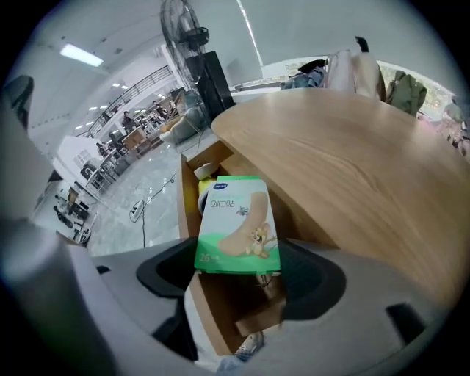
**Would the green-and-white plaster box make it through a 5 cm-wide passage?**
No

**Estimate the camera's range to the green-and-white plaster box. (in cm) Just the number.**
9.5

